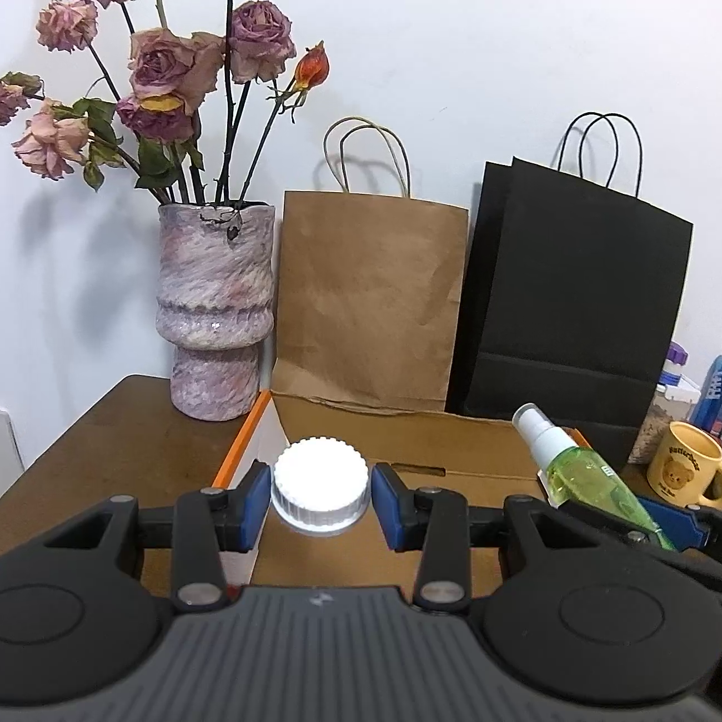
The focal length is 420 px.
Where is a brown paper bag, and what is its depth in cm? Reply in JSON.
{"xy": [372, 269], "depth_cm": 43.5}
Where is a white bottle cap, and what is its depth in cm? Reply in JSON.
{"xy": [545, 440], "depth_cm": 18.9}
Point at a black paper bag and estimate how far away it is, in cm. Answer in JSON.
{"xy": [576, 269], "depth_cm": 36.1}
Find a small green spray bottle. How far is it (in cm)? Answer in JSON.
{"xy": [579, 475], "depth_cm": 15.9}
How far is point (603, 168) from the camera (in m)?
0.402
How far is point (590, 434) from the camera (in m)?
0.422
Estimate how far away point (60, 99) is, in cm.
42.7
